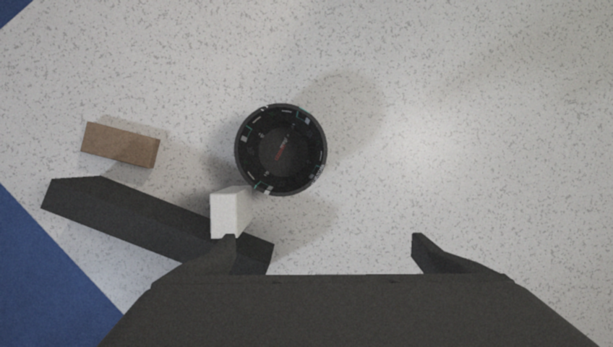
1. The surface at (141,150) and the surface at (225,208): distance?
~11.0 centimetres
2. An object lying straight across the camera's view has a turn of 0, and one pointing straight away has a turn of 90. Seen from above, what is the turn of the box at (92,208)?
~22°
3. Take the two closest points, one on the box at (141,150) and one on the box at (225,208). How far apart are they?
~6.6 centimetres
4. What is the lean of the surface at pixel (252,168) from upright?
~12°
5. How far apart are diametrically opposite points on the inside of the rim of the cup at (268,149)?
~5.9 centimetres
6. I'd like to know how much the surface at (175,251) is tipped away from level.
~0°
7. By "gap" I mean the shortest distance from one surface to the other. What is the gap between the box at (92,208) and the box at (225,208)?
~0.7 centimetres
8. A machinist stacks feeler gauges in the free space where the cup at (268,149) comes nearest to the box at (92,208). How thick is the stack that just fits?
~4.2 centimetres
